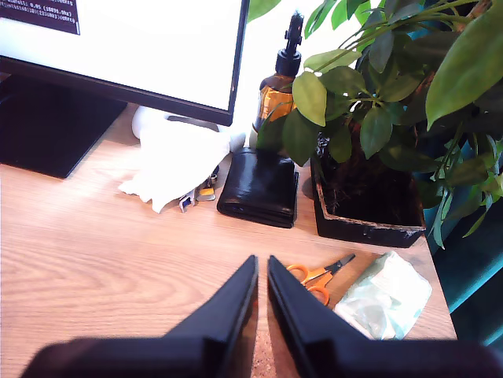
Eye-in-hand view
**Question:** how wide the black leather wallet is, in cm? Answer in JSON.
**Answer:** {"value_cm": 9.0}

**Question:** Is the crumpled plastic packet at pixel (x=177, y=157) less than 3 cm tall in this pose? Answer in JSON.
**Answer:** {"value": false}

